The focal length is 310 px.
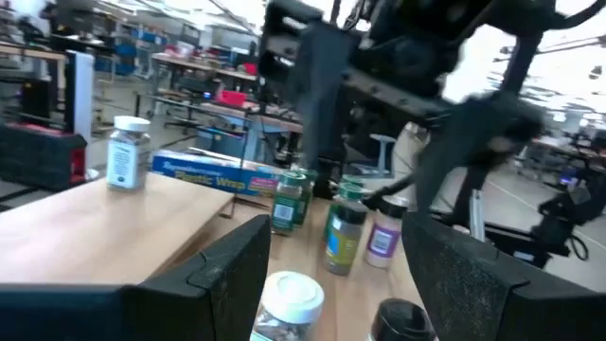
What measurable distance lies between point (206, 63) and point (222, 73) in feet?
0.96

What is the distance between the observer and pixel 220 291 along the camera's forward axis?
2.44 inches

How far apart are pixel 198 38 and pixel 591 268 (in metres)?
5.23

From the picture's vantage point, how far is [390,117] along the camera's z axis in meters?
0.21

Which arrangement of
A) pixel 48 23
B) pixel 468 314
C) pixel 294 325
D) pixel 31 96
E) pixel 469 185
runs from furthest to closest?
pixel 48 23
pixel 31 96
pixel 469 185
pixel 294 325
pixel 468 314

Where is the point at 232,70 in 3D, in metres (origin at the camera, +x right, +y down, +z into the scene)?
(-0.976, -1.384, 4.128)

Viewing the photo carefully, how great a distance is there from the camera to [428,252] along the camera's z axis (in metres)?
0.09

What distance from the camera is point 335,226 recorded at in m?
0.45

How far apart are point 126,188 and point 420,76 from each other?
44.8 cm

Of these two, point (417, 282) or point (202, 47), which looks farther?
point (202, 47)

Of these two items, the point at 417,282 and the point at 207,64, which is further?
the point at 207,64

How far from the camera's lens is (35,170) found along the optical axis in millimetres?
2017

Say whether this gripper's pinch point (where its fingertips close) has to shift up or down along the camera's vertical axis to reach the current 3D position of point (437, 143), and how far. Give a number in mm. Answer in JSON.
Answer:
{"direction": "up", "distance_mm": 36}

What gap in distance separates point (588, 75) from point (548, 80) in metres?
0.40

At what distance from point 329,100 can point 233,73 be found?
4.22 meters

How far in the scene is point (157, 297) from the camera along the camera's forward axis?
0.137 feet

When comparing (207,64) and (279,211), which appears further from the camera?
(207,64)

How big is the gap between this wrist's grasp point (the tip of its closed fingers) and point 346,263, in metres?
0.36

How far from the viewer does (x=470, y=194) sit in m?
0.74

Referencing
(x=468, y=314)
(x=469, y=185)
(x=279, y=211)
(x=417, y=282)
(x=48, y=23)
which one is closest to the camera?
(x=468, y=314)

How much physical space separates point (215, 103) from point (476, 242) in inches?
96.16

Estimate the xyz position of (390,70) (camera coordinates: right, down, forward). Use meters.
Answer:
(0.053, -0.063, 0.189)

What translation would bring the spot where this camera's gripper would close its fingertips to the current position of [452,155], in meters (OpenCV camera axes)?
(0.068, -0.028, 0.052)

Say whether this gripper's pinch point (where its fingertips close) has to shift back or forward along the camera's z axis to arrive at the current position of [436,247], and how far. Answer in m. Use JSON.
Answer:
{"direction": "back", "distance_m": 0.027}

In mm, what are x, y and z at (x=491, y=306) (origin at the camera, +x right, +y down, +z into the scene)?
(38, 27, 62)

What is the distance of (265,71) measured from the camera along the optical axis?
216 millimetres

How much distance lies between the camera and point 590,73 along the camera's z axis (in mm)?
3923
